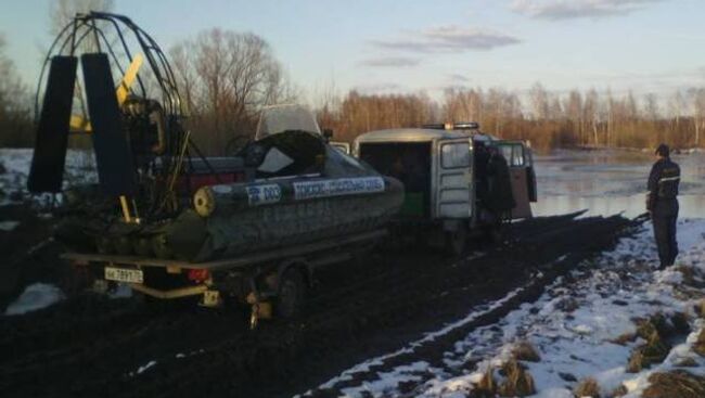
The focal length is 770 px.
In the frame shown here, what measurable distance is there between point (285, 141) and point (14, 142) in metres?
13.8

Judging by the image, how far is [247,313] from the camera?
8812mm

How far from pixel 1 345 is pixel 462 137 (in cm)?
844

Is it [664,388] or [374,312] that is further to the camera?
[374,312]

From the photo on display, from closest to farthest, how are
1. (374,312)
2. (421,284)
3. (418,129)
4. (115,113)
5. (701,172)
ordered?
(115,113) < (374,312) < (421,284) < (418,129) < (701,172)

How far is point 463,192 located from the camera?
13422 mm

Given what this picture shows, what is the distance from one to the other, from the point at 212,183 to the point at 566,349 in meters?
4.78

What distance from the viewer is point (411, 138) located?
45.3 feet

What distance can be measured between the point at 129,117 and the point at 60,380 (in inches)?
118

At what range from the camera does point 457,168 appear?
1342cm

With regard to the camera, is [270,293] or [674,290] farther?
[674,290]

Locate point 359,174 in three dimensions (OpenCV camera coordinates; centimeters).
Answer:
(9, -34, 1036)

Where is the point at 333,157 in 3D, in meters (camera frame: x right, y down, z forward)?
(-0.25, -0.54, 10.14)

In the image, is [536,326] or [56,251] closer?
[536,326]

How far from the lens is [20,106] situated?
23.3m

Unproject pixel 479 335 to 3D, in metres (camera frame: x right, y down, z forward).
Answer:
(1.33, 1.42, 8.02)

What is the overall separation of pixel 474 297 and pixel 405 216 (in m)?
4.23

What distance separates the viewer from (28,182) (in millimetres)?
7906

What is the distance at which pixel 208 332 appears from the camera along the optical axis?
7.97 m

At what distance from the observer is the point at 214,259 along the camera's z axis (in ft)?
24.6

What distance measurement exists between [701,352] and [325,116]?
1447 inches

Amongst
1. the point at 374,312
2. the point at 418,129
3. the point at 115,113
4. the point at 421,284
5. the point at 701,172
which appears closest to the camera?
the point at 115,113

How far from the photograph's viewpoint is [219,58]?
113ft
